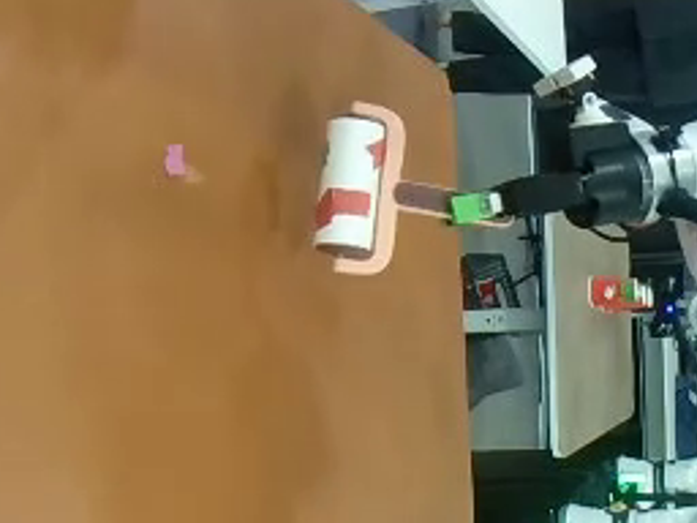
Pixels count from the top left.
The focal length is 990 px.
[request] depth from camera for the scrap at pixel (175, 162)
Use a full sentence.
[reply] Relative to the camera, the scrap at pixel (175, 162) sits at a depth of 644 millimetres.
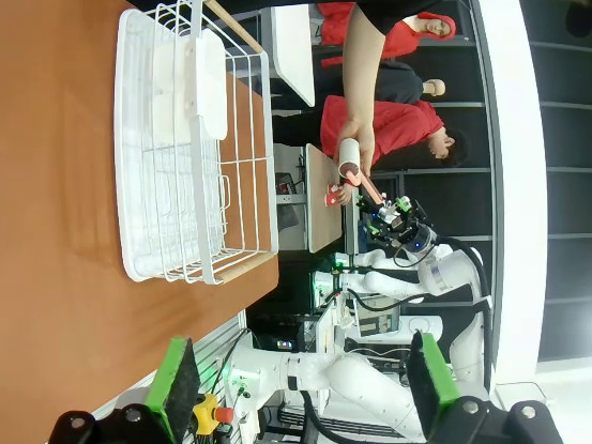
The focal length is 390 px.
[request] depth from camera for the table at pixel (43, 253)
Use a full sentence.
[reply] Relative to the camera, the table at pixel (43, 253) sits at a depth of 360 millimetres.
